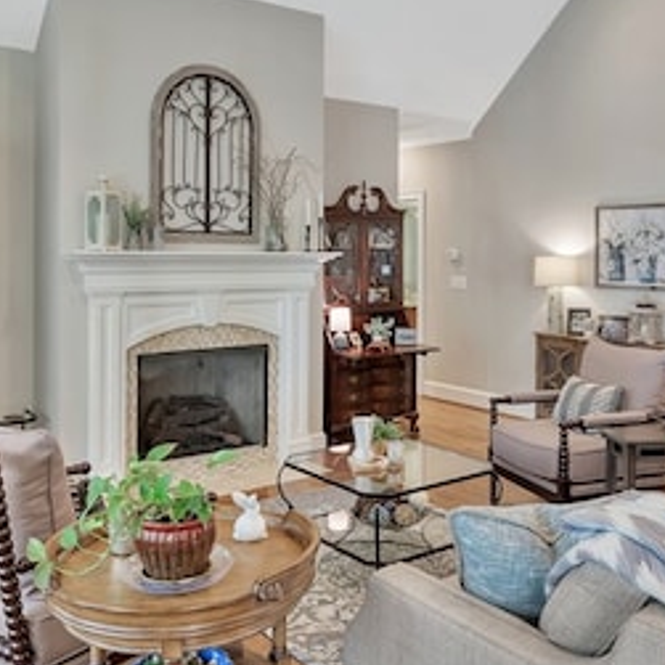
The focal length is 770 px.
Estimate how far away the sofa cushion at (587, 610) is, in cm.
151.6
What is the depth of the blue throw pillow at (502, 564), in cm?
174.1
